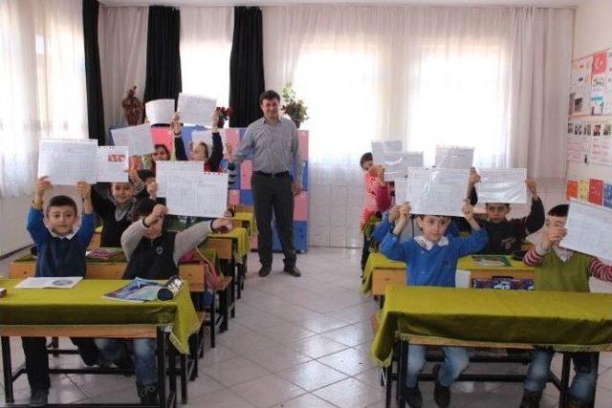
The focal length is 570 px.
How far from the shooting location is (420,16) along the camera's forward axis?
23.7 feet

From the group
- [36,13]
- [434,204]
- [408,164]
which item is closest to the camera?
[434,204]

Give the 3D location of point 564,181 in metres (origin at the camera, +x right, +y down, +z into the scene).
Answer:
(3.31, -0.29, 7.34)

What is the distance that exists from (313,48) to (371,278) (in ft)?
15.1

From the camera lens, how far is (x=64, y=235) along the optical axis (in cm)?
313

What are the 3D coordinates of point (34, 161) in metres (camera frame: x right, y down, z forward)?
(-2.88, -0.45, 6.10)

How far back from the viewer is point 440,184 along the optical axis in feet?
9.78

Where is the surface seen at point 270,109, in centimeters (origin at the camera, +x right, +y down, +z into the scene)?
(-36, -94, 570)

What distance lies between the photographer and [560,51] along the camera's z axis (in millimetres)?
7156

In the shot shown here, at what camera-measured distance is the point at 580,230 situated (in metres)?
2.67

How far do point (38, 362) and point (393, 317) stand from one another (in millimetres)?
1854

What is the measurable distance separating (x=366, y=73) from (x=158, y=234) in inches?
186

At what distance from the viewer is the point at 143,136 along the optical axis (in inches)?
158

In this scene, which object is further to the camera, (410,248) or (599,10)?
(599,10)

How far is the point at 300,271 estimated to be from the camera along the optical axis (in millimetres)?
6078

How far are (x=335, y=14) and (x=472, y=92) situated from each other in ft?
6.57

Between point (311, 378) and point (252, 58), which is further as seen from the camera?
point (252, 58)

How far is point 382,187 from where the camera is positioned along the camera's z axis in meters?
5.22

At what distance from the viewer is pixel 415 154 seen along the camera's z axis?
4500 mm

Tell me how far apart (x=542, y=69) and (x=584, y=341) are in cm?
552

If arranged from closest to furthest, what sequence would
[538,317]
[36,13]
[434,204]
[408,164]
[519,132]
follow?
[538,317] < [434,204] < [408,164] < [36,13] < [519,132]

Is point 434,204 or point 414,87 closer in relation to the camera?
point 434,204

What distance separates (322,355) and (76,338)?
1.53 metres
